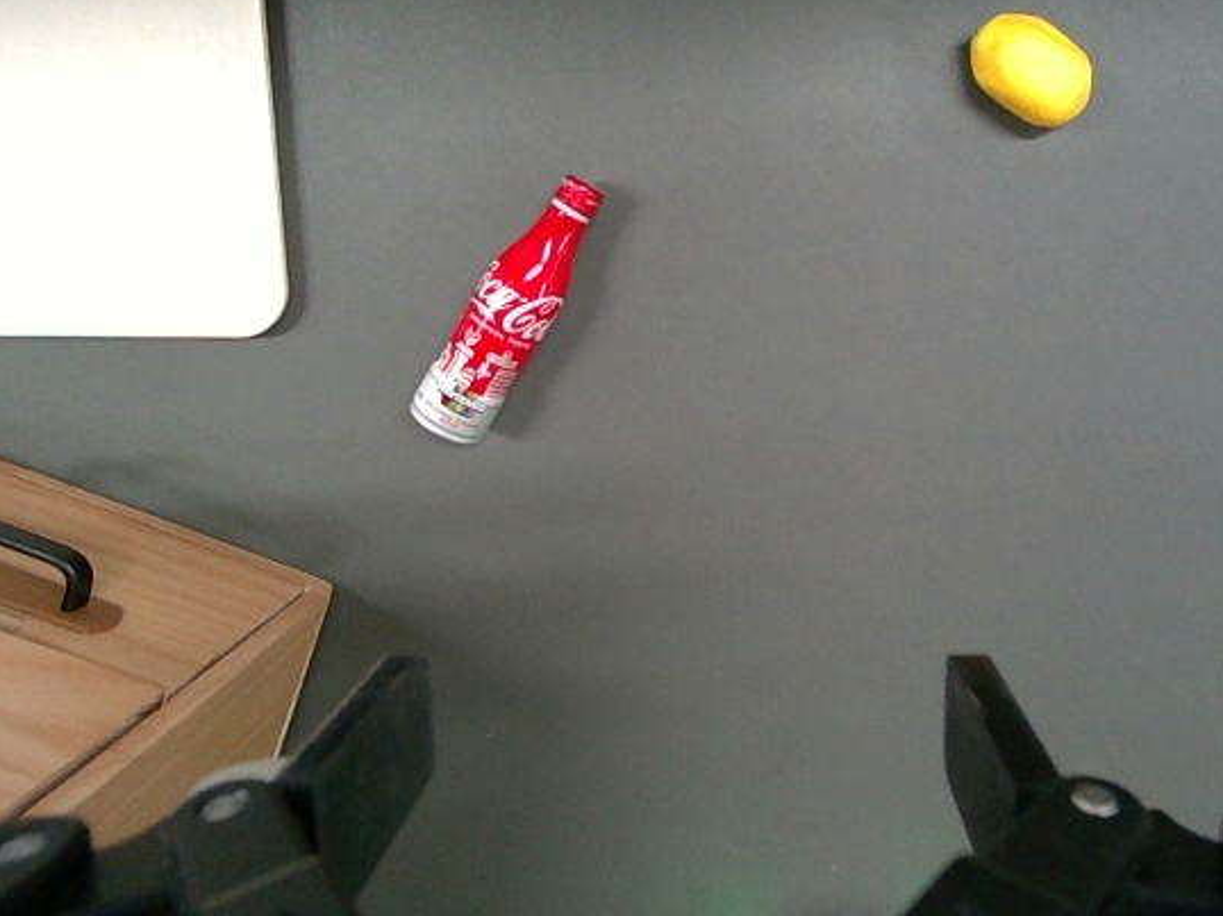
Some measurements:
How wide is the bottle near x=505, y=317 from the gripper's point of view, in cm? 5.1 cm
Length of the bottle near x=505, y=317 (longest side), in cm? 19.0 cm
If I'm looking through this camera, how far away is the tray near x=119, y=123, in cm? 58.3 cm
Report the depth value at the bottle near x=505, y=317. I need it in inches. 21.4 in
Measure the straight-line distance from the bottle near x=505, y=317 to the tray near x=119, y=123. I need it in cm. 30.5 cm
